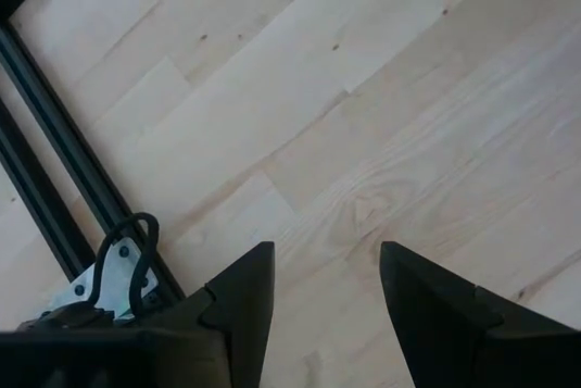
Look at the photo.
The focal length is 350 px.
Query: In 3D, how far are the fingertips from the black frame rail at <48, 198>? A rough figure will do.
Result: approximately 317 millimetres
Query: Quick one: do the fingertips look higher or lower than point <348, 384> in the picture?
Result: higher
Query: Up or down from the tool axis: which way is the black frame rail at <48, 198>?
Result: down
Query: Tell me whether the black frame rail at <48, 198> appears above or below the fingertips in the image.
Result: above
